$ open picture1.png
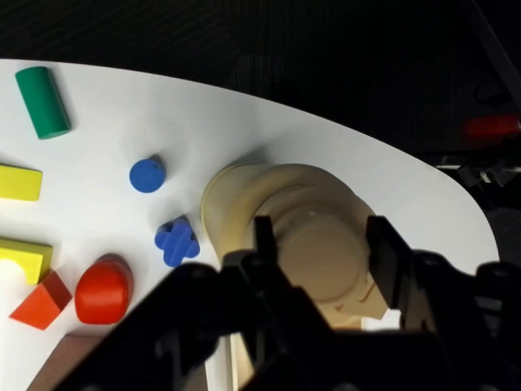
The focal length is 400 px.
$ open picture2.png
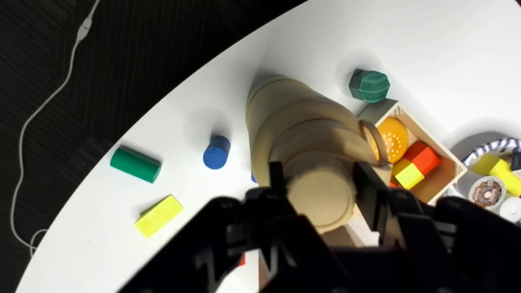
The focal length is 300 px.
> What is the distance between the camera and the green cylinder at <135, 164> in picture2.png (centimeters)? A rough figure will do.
40 cm
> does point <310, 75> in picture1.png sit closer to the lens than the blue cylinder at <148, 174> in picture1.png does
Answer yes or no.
no
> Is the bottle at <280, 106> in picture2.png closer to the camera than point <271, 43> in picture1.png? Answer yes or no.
yes
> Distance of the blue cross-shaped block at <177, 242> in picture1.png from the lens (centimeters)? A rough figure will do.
37 cm
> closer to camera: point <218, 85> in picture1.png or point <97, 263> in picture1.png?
point <97, 263> in picture1.png
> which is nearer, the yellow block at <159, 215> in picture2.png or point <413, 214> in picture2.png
point <413, 214> in picture2.png
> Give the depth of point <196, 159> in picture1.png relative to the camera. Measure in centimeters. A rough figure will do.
41 cm
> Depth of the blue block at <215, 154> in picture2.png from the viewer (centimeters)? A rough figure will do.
37 cm
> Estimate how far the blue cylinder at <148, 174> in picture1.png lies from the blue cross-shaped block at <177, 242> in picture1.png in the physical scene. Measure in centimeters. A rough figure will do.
7 cm
